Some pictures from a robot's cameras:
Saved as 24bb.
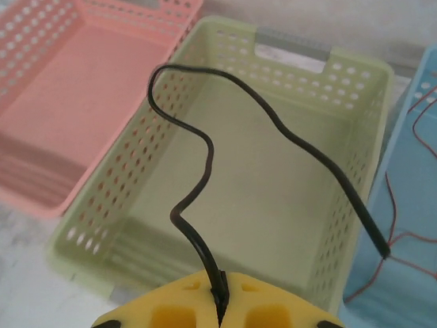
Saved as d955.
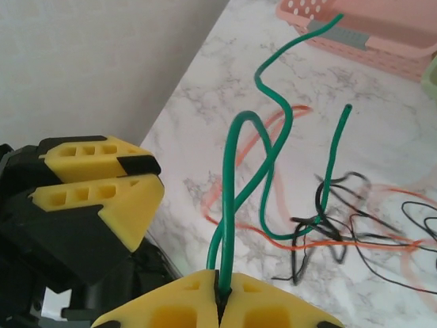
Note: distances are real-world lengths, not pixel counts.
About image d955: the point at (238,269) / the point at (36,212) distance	320 millimetres
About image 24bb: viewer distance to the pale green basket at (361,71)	315 millimetres
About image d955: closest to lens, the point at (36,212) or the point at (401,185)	the point at (36,212)
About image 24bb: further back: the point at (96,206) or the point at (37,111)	the point at (37,111)
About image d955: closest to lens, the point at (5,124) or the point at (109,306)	the point at (109,306)
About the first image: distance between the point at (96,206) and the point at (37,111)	195 millimetres
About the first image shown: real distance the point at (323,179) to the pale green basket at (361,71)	116 millimetres
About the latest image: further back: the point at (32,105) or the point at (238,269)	the point at (32,105)
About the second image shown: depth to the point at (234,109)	515 millimetres
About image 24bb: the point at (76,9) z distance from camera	441 millimetres
